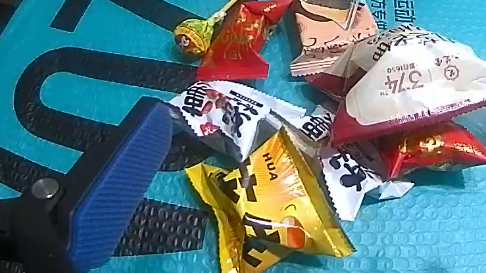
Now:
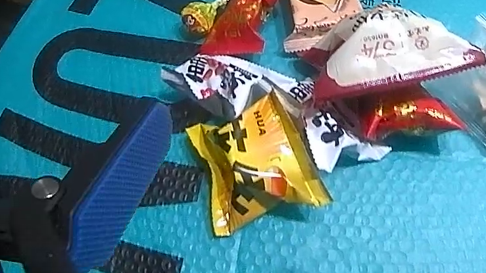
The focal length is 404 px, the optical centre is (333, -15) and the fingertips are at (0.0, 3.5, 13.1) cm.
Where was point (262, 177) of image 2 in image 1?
[276, 229]
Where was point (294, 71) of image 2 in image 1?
[303, 98]
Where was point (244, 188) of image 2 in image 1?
[256, 241]
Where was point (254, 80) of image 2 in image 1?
[261, 113]
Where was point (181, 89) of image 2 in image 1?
[178, 123]
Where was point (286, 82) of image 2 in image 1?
[296, 115]
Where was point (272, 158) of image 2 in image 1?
[286, 206]
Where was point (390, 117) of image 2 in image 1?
[415, 154]
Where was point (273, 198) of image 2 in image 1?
[289, 249]
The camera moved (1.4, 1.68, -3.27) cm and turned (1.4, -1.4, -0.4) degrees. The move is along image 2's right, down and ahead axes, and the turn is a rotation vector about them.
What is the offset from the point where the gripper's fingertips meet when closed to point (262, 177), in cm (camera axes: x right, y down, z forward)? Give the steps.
In image 1: (276, 229)
Lens distortion: too large to triangulate
Depth by eye: about 19.2 cm
Right of the camera: about -3.7 cm
Down from the camera: about 10.0 cm
Offset = (right, down, depth) - fingertips = (-3.7, 10.0, 19.2) - (0.0, 3.5, 13.1) = (-3.7, 6.5, 6.1) cm
Between the fingers? no
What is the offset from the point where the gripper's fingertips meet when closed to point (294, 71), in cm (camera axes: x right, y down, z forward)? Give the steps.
In image 1: (303, 98)
Lens distortion: small
Without the rotation = (303, 98) rotated by (-1.4, 1.4, 0.4) degrees = (312, 108)
Shift in y = 108 - 71 = 37 px
Pixels from centre = 108 - (-15) = 123 px
Depth = (focal length * move down - pixels from centre * move ahead) / shift = (404 * 1.68 - 123 * (-3.27)) / 37 = (678.72 - (-402.21)) / 37 = 1080.93 / 37 = 29.2 cm
Right of the camera = (x - centre x) * depth / focal length = (294 - 333) * 29.2 / 404 = -2.8 cm
Down from the camera = (y - centre y) * depth / focal length = (71 - (-15)) * 29.2 / 404 = 6.2 cm
Offset = (right, down, depth) - fingertips = (-2.8, 6.2, 29.2) - (0.0, 3.5, 13.1) = (-2.8, 2.7, 16.1) cm
Between the fingers? no
